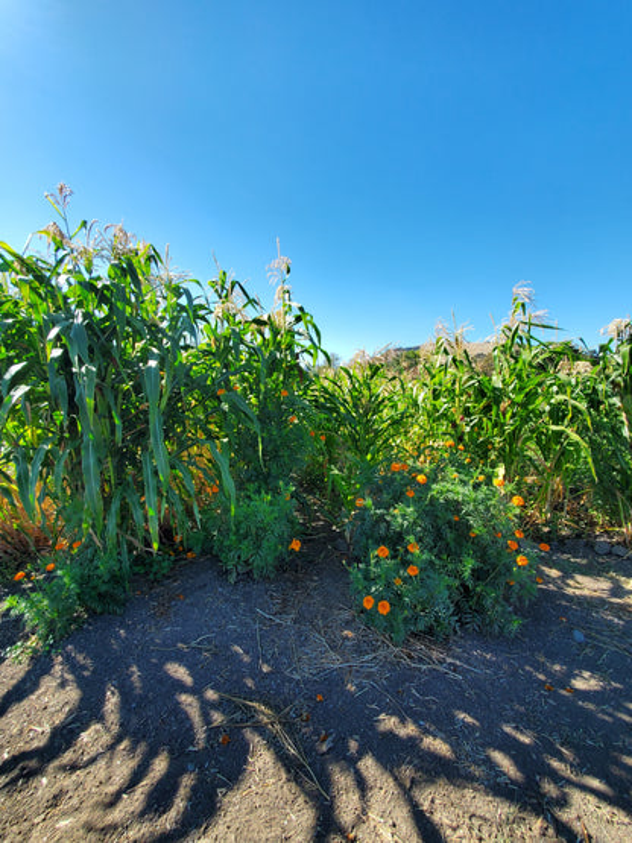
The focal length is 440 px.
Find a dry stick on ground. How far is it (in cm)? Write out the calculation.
Pixel: (277, 729)
Edges: (214, 691), (328, 796)
Size in the image = sqrt((328 - 214)**2 + (796 - 691)**2) = 155 px
Real size ~ 45.4 cm
Distance = focal length * real size / size in the image = 440 * 45.4 / 155 = 128.9 cm
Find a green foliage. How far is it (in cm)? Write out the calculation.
Pixel: (439, 550)
Edges: (380, 473), (502, 631)
Size in the image = sqrt((502 - 380)**2 + (631 - 473)**2) = 200 px
Real size ~ 75.9 cm
Distance = focal length * real size / size in the image = 440 * 75.9 / 200 = 167.0 cm
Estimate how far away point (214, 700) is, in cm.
134.5
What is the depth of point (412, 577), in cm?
155.1
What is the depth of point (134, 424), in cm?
168.2
